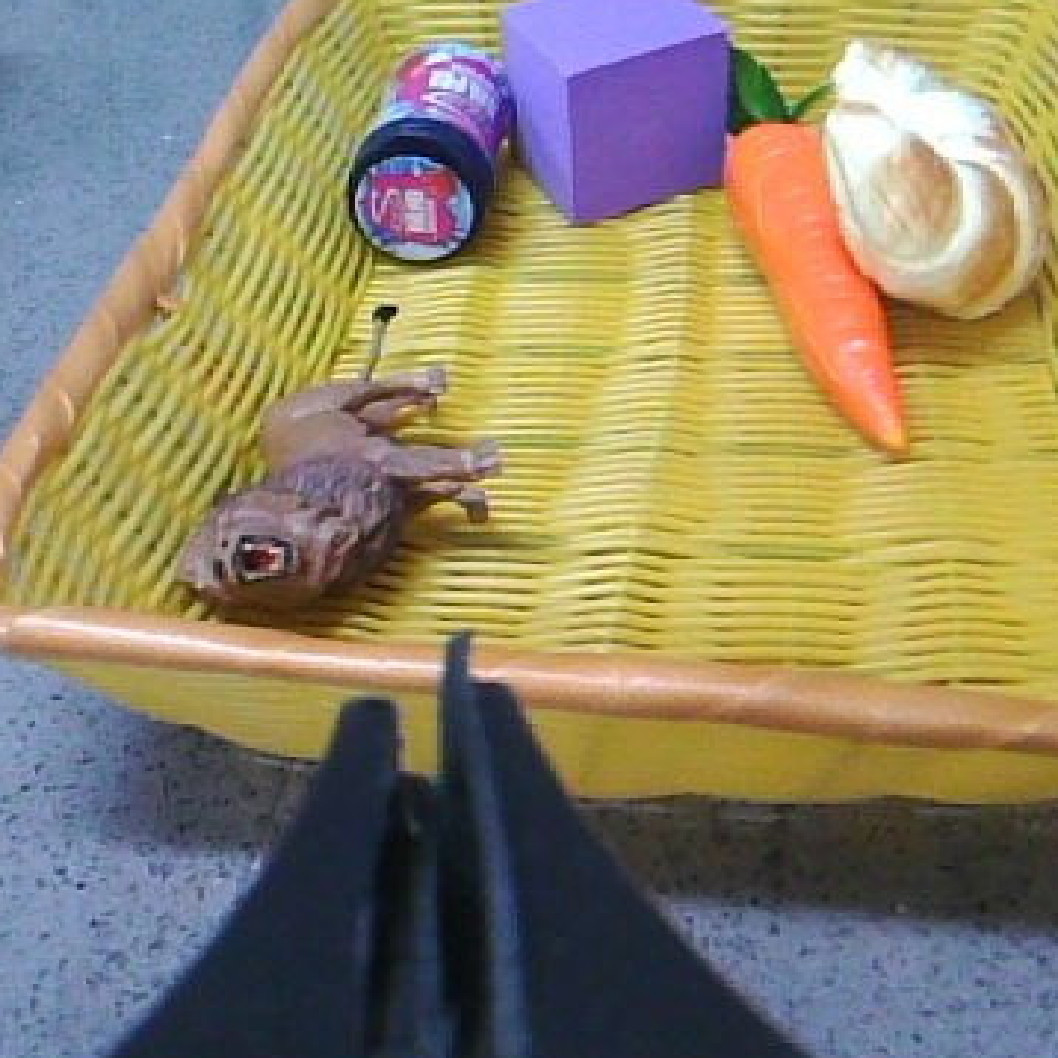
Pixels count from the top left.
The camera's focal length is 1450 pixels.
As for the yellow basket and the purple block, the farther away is the purple block.
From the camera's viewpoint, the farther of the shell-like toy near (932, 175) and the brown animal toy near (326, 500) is the shell-like toy.
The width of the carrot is 27mm.
